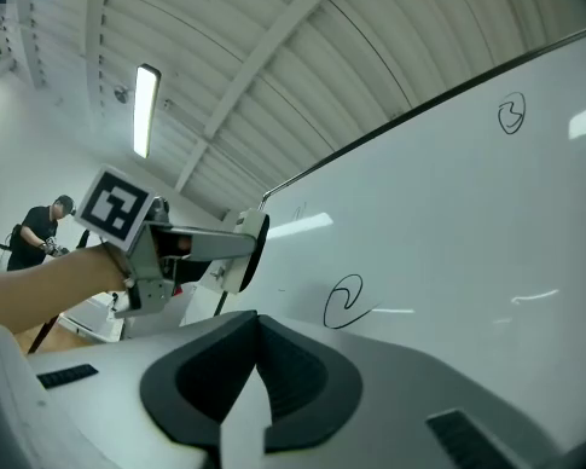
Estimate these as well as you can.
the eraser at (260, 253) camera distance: 0.226 meters.
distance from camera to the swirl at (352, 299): 0.178 meters.
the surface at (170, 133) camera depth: 1.625 meters.
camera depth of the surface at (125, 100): 0.939 meters.
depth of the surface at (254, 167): 1.947 meters.
